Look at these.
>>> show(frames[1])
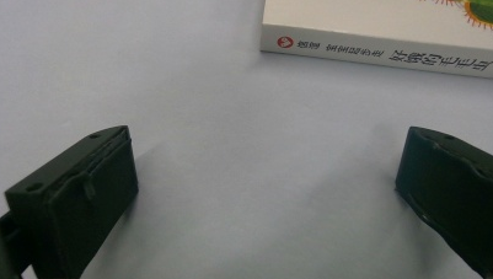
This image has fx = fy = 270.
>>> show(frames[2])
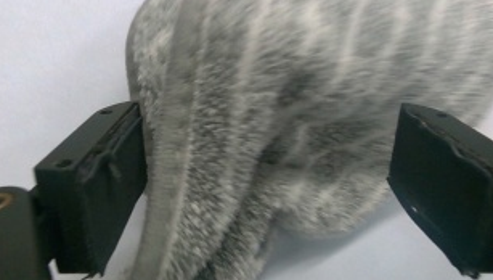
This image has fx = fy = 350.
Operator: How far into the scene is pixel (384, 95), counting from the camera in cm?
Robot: 12 cm
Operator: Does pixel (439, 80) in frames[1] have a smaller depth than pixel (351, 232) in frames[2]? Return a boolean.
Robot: true
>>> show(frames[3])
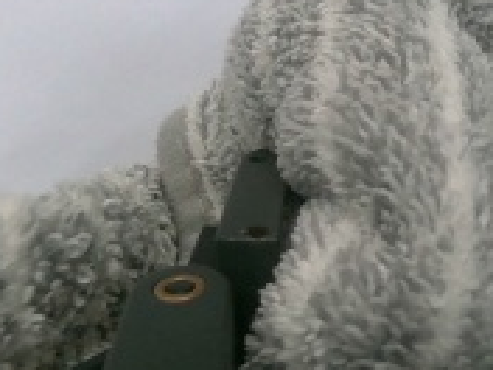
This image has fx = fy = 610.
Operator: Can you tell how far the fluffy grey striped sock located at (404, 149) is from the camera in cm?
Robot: 7 cm
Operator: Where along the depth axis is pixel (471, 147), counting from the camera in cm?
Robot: 7 cm
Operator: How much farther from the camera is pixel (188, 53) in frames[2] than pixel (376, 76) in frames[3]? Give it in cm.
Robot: 3 cm
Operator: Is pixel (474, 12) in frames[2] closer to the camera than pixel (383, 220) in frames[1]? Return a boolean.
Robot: false
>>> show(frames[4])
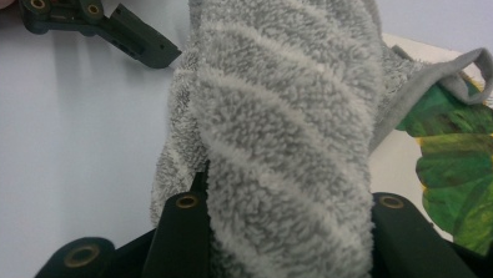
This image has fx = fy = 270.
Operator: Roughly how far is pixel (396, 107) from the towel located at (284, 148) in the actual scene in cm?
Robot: 7 cm
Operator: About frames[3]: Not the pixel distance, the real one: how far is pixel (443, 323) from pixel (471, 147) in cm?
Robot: 2 cm
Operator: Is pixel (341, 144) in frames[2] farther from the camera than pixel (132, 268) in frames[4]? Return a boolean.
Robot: true
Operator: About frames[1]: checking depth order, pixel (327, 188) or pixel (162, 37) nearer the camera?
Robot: pixel (327, 188)
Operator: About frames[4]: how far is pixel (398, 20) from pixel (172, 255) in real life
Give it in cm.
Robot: 20 cm
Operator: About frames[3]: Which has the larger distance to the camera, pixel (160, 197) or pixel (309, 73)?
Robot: pixel (160, 197)
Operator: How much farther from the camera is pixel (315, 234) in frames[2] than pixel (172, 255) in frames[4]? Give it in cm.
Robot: 10 cm
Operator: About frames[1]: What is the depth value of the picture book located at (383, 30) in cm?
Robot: 11 cm
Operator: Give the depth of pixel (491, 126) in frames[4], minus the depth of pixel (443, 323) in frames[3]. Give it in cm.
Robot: 6 cm
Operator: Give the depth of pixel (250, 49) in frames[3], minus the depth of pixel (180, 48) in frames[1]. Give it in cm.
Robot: -2 cm
